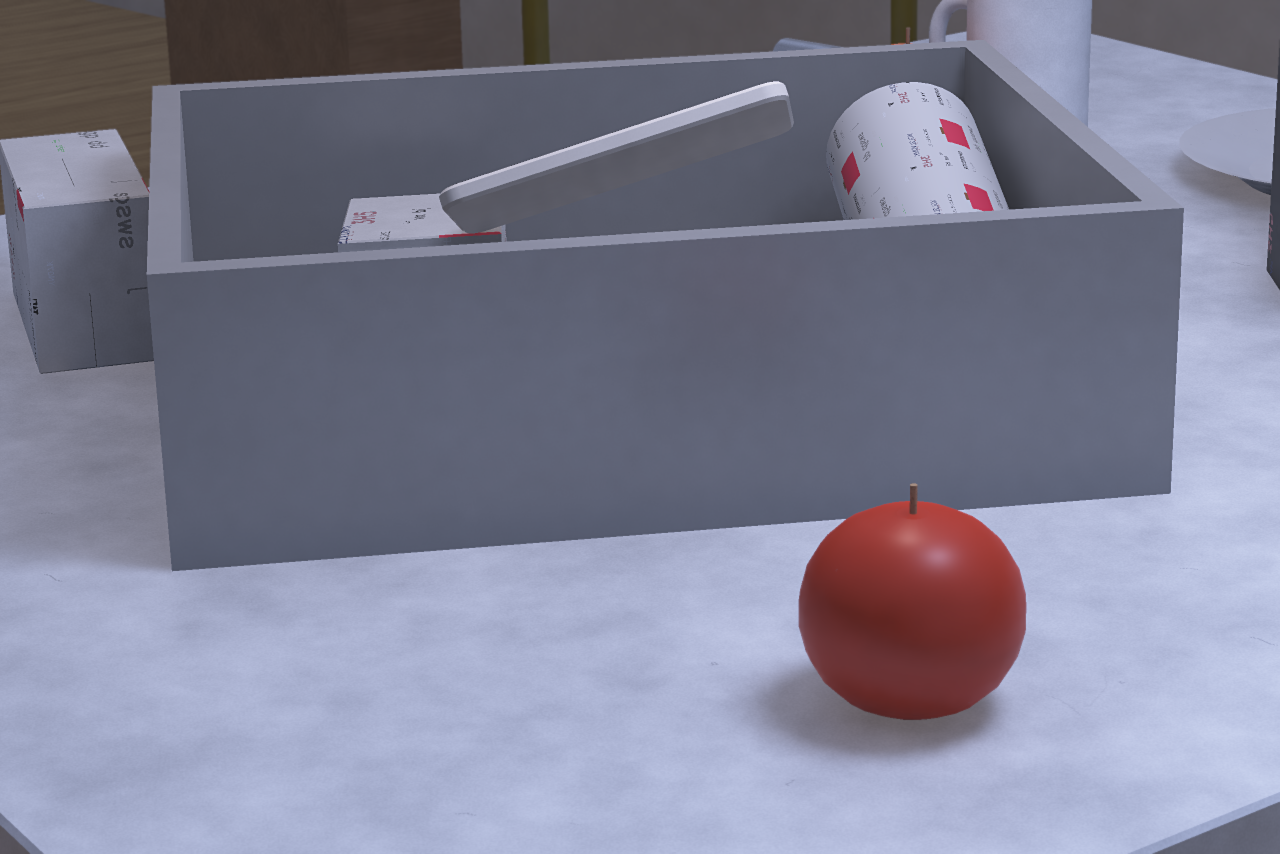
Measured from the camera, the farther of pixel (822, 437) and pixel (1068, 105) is pixel (1068, 105).
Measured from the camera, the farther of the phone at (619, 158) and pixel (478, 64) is pixel (478, 64).
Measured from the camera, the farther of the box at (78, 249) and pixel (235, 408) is the box at (78, 249).
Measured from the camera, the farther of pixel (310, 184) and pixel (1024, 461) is pixel (310, 184).
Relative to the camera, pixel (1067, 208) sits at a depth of 113 centimeters.
